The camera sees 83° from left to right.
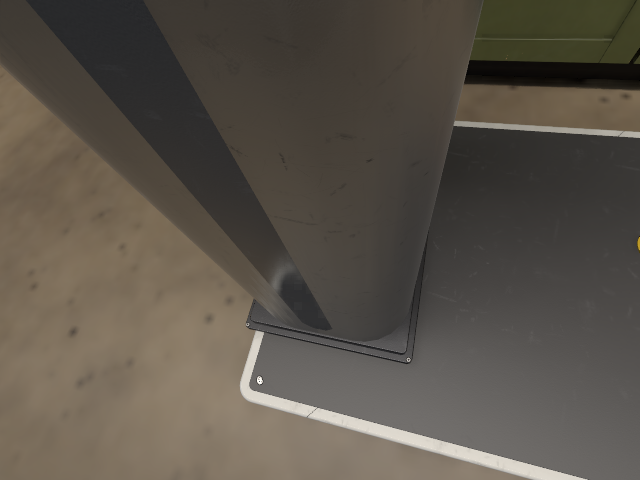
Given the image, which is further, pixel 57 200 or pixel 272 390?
pixel 57 200

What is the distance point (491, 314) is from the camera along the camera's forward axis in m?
0.451

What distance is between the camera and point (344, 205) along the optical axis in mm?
159

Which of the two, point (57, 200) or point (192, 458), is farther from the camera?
point (57, 200)

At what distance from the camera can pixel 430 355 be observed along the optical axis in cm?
44.1

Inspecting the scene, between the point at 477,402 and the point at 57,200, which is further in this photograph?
the point at 57,200

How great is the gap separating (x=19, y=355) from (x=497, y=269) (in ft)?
3.258

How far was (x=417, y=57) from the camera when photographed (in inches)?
4.05

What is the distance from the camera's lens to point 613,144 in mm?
528

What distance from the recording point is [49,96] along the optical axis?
0.436 ft

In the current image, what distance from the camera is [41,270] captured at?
90.3 cm

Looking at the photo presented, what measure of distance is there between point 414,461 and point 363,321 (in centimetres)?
40.7

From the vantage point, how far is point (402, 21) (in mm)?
91

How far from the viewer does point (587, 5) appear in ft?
2.272

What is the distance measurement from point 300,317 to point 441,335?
186 mm

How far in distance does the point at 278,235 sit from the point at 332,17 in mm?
125

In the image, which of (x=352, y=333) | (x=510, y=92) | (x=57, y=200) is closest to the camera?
(x=352, y=333)

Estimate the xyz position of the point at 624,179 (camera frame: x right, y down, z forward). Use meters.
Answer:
(0.424, -0.084, 0.501)

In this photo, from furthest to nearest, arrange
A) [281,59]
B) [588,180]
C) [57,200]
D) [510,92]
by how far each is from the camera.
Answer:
[57,200] > [510,92] > [588,180] > [281,59]

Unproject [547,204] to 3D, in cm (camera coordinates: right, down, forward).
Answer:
(31.8, -5.0, 50.3)

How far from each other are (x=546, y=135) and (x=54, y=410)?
1.047 m

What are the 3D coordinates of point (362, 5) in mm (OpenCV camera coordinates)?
(10, -54, 83)

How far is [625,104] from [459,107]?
1.215 feet
